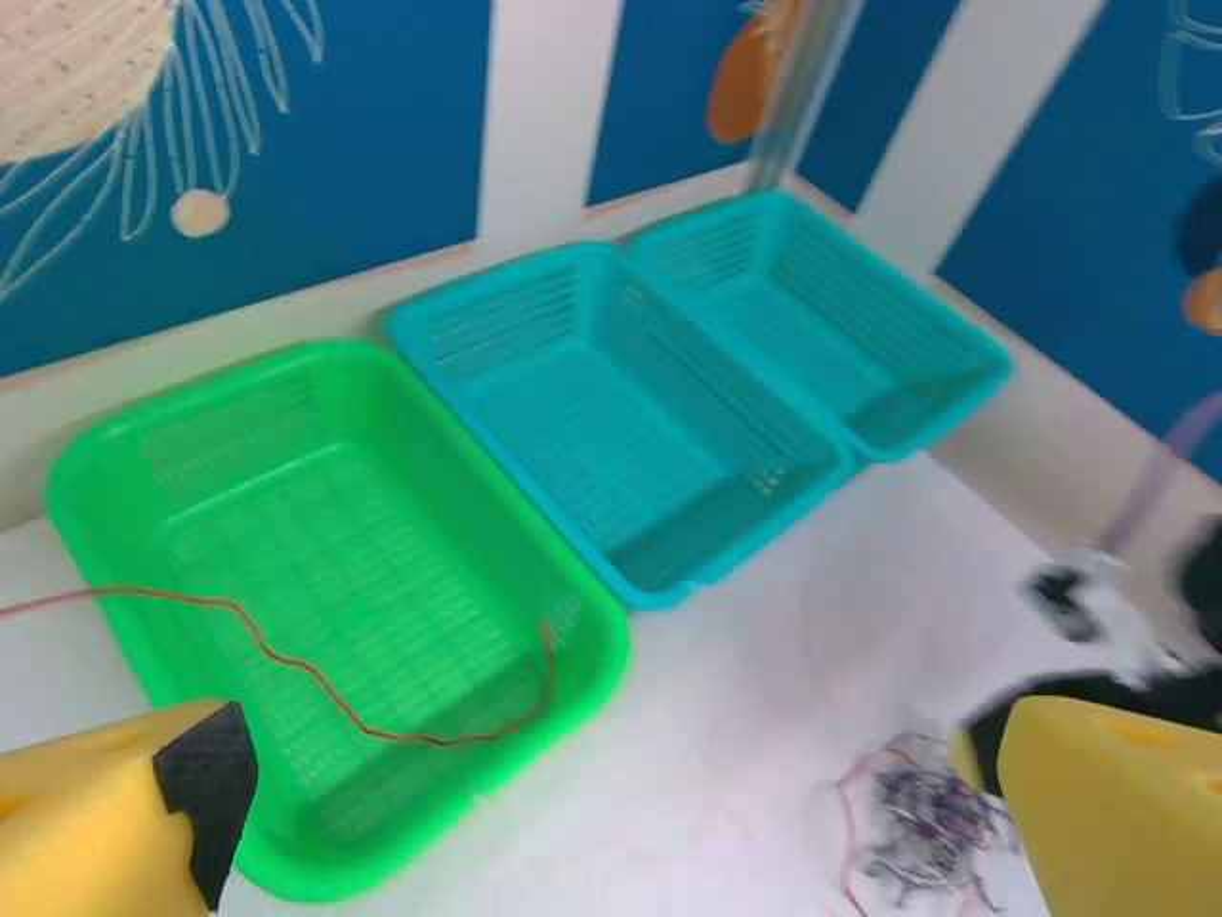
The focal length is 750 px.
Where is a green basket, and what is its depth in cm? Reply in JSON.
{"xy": [302, 486], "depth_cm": 62.6}
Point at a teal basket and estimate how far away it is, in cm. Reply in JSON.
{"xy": [655, 449], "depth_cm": 72.7}
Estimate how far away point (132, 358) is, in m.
0.543
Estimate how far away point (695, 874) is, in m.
0.501
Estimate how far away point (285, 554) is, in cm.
58.5
